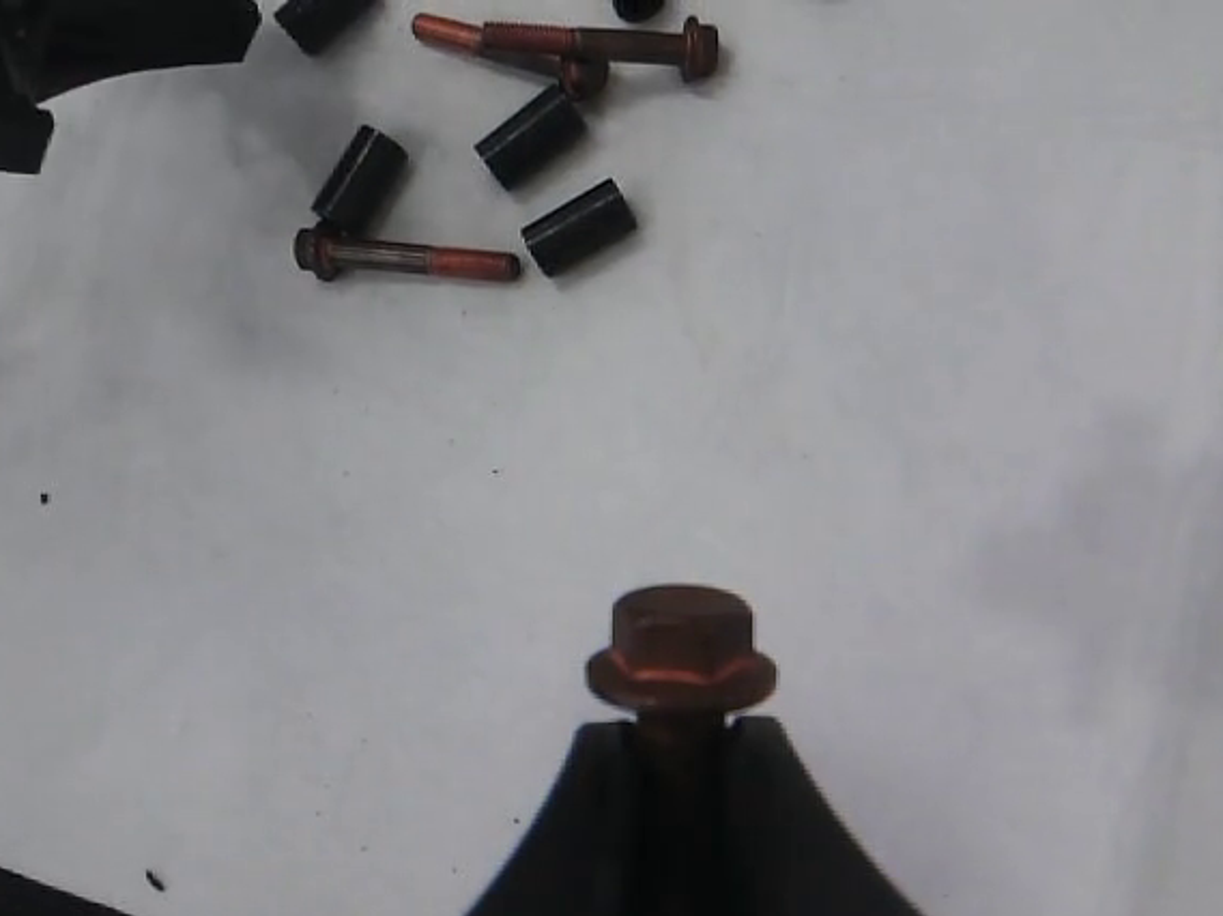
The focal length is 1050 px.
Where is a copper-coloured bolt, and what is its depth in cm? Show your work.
Location: (695, 48)
Edges: (486, 49), (718, 49)
Size in the image = 718 - 486 = 232 px
Physical size ≈ 8.1 cm
Depth = focal length · physical size / size in the image = 1050 · 8.1 / 232 = 36.7 cm
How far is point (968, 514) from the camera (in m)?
0.310
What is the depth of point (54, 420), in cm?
37.6
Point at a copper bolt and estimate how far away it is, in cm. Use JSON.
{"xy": [581, 76], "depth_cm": 35.1}
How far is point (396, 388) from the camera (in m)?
0.353
